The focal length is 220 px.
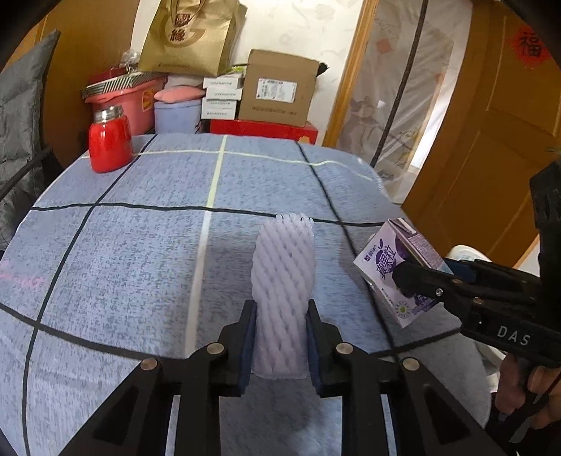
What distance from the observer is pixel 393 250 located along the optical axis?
14.5cm

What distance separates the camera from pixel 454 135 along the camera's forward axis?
3.180 feet

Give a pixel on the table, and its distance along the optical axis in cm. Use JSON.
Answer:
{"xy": [139, 248], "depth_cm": 17.7}

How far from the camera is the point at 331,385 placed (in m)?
0.06

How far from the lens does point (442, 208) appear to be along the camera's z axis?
104.3 centimetres

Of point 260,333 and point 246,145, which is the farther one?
point 246,145

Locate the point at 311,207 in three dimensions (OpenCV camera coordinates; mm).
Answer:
(39, -27, 283)

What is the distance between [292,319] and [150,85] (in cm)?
87.1

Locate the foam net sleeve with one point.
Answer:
[284,284]

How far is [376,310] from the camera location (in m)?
0.18

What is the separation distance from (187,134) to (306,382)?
1.552 feet

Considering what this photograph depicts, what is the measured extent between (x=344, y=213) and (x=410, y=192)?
1.45 metres

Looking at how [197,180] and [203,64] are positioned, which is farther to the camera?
[203,64]

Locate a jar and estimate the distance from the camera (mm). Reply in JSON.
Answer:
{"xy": [109, 142], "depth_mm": 253}

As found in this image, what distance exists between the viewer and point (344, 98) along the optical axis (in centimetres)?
81.5

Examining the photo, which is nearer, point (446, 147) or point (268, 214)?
point (268, 214)

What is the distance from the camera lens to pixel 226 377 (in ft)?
0.20

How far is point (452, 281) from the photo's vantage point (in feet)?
0.32

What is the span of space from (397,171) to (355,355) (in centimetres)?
159.0

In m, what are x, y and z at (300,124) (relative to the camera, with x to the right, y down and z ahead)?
(0.073, -0.384, 0.757)
